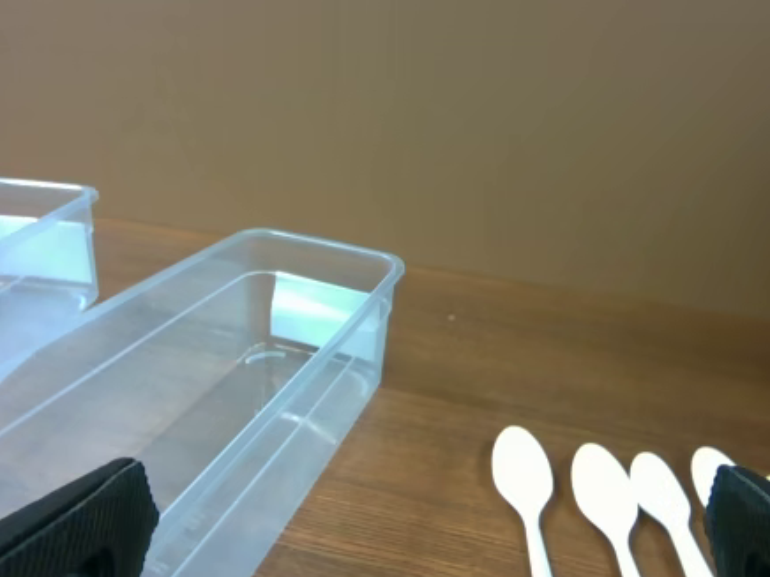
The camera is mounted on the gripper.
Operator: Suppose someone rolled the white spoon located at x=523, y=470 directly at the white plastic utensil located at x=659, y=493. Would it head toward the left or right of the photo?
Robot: right
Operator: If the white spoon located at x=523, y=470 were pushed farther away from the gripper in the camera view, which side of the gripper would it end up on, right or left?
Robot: right
